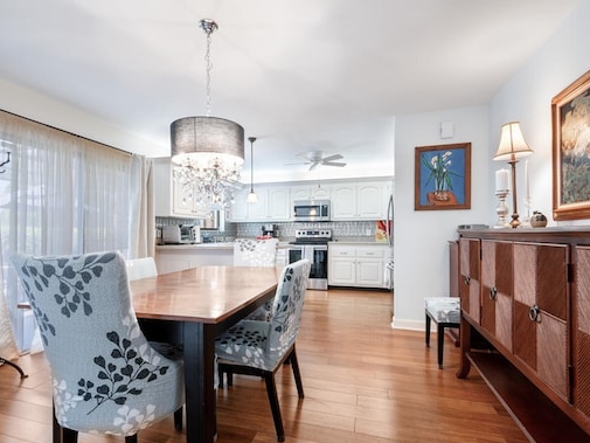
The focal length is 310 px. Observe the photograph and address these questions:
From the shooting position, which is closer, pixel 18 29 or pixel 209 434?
pixel 209 434

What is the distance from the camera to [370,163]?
566 cm

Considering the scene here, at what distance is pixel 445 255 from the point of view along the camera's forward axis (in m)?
3.37

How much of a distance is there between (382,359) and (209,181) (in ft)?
6.72

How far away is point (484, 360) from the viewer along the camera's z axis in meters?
2.17

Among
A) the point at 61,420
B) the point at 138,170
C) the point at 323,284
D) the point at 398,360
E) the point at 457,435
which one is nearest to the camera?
the point at 61,420

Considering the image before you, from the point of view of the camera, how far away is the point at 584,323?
973 millimetres

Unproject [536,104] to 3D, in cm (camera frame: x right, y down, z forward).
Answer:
(171, -82, 228)

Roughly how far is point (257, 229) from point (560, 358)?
21.2 ft

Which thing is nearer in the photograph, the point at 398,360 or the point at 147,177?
the point at 398,360

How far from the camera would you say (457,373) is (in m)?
2.34

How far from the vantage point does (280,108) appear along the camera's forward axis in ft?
10.4

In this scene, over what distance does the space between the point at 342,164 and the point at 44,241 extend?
3771mm

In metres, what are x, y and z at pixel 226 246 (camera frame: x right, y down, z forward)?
(-0.96, 0.34, 4.21)

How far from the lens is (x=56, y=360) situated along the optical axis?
3.60ft

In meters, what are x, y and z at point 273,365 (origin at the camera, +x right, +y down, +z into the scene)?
(-0.11, 0.75, 1.59)

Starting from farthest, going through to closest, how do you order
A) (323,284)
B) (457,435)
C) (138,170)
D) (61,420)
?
(323,284), (138,170), (457,435), (61,420)

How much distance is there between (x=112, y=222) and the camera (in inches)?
141

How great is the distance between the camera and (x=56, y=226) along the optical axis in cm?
292

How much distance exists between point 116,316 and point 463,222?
335 cm

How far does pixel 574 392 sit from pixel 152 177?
4364mm

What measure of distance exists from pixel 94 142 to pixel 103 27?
1.78m

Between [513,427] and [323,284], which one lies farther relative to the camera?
[323,284]
